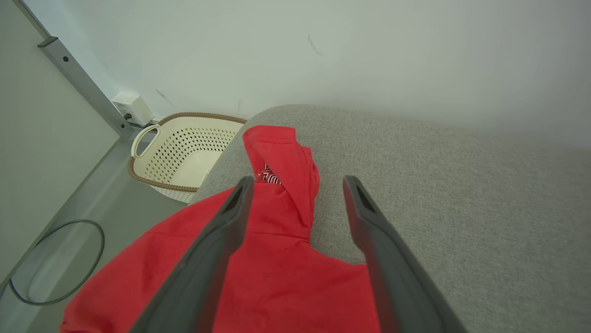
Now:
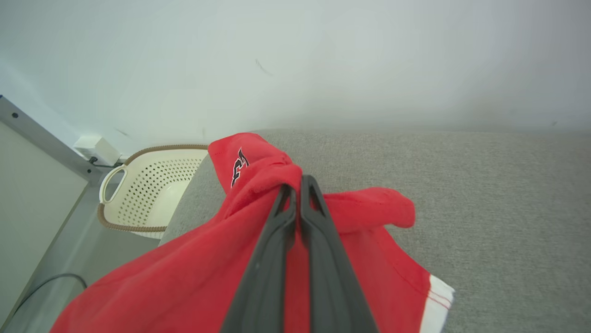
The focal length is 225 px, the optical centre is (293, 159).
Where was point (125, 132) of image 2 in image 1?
[164, 93]
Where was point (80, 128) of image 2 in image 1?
[120, 83]
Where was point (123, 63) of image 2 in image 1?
[177, 22]
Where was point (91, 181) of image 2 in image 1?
[123, 136]
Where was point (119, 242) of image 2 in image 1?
[140, 198]
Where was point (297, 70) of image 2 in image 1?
[348, 51]
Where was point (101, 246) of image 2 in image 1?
[123, 199]
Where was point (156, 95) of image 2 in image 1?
[202, 59]
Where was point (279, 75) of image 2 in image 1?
[329, 54]
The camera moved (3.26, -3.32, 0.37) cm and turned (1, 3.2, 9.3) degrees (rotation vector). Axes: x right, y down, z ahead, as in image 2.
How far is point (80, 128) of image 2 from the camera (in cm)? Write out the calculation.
In image 1: (120, 83)
Lens distortion: too large to triangulate
Depth by eye ~ 57.9 cm
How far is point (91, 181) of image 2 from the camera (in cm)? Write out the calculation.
In image 1: (123, 136)
Lens distortion: too large to triangulate
Depth by eye ~ 65.8 cm
